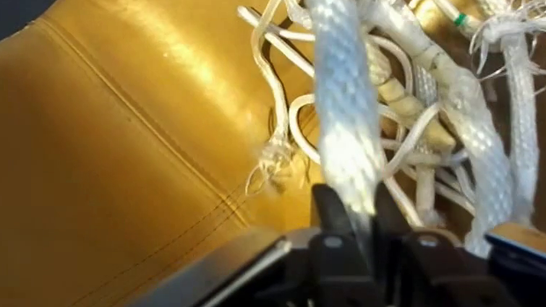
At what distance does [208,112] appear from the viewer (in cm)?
40.5

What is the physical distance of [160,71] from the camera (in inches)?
16.08

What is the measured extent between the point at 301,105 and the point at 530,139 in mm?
151

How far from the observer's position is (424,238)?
0.131m

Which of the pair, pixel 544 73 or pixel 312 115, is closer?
pixel 544 73

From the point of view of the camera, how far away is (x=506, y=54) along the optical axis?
313mm

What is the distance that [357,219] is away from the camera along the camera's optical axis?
152mm

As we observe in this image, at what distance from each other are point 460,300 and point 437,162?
0.249 metres

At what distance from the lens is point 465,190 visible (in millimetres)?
338

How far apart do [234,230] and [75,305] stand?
0.132 metres

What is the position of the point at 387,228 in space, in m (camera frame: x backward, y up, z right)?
(-0.141, -0.020, 0.030)

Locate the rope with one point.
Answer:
[343,71]

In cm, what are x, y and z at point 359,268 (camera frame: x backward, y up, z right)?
(-11.1, -2.4, 1.8)

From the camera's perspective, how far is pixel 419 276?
0.118 metres

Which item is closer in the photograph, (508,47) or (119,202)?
(508,47)

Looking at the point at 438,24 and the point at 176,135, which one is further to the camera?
the point at 176,135

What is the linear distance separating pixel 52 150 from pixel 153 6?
0.138 m

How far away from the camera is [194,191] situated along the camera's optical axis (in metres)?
0.394
